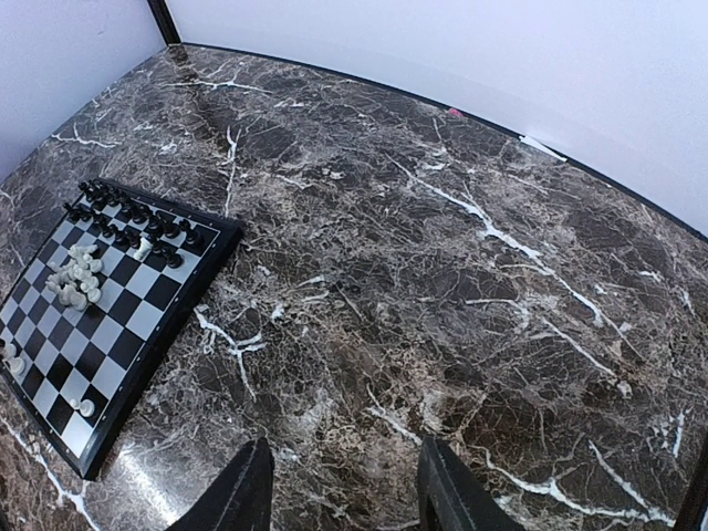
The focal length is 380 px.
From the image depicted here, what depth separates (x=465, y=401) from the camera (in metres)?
0.261

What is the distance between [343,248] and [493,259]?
13.7 centimetres

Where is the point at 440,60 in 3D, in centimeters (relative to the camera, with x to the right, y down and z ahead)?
(12.3, -26.0, 42.1)

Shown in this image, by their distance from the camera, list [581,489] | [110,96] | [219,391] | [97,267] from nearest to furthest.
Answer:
1. [581,489]
2. [219,391]
3. [97,267]
4. [110,96]

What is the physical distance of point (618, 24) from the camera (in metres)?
0.244

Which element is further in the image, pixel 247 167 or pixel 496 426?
pixel 247 167

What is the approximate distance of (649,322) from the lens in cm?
26.3

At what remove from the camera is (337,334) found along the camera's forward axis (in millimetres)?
303

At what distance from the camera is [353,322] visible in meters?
0.307

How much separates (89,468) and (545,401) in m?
0.381

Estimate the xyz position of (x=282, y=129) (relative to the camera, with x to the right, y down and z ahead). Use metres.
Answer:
(-0.078, -0.173, 0.456)

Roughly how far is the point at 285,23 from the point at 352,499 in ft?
2.108

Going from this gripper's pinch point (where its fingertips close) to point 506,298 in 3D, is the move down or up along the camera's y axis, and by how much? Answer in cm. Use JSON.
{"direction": "up", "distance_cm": 2.5}

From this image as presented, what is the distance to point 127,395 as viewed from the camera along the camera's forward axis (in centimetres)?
27.7

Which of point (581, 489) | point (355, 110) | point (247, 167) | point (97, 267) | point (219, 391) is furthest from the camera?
point (355, 110)

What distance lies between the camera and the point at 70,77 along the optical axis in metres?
0.612

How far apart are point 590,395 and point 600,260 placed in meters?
0.132

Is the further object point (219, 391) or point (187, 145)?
point (187, 145)

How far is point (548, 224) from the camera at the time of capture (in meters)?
0.333

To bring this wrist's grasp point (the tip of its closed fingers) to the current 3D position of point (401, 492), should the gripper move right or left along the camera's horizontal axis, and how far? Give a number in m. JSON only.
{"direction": "right", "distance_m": 0.040}

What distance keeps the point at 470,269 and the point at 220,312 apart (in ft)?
0.738

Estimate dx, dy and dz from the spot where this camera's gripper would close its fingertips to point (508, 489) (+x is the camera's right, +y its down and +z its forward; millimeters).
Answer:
(116, 106, 126)

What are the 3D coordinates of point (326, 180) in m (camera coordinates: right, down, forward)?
(-0.018, -0.091, 0.396)

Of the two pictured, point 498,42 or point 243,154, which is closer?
point 498,42

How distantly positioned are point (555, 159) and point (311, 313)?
319mm

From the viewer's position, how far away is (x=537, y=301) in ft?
0.964

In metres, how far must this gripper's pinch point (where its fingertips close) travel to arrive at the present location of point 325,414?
0.186
